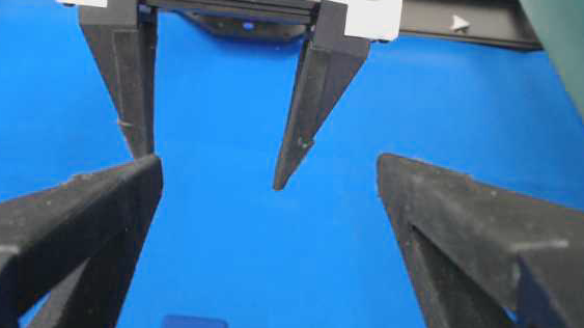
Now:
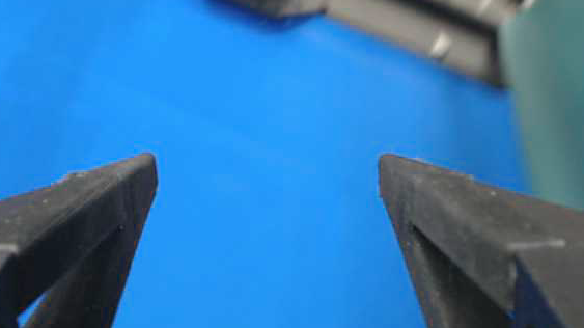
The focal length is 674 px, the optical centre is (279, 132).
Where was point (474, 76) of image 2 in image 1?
[503, 46]
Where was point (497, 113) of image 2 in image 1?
[535, 74]
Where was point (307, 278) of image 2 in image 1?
[377, 277]
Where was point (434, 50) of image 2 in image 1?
[454, 31]
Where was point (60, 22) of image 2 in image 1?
[84, 99]
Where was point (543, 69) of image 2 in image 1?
[568, 17]
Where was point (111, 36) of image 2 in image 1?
hidden
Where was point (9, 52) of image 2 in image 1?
[42, 137]
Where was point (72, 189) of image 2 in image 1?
on the gripper
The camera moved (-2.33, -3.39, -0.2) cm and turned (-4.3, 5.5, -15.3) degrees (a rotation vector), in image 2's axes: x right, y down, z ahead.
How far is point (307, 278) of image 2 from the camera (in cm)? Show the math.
In image 1: (377, 277)
Lens distortion: small
Corrected for the turn = (377, 277) rotated by (4.3, -5.5, 15.3) degrees = (277, 236)
Shift in y = 236 - 278 = -42 px
Pixels from centre = 236 - 132 = 104 px
Depth = (focal length · move down - pixels from centre · move ahead) / shift = (674 · (-3.39) - 104 · (-0.2)) / (-42) = (-2284.86 - (-20.8)) / (-42) = -2264.06 / (-42) = 53.9 cm
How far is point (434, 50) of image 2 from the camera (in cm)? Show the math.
In image 1: (454, 31)
Lens distortion: small
Corrected for the turn = (454, 31) rotated by (4.3, -5.5, 15.3) degrees = (415, 23)
Shift in y = 23 - 50 = -27 px
Pixels from centre = 23 - 132 = -109 px
Depth = (focal length · move down - pixels from centre · move ahead) / shift = (674 · (-3.39) - (-109) · (-0.2)) / (-27) = (-2284.86 - 21.8) / (-27) = -2306.66 / (-27) = 85.4 cm
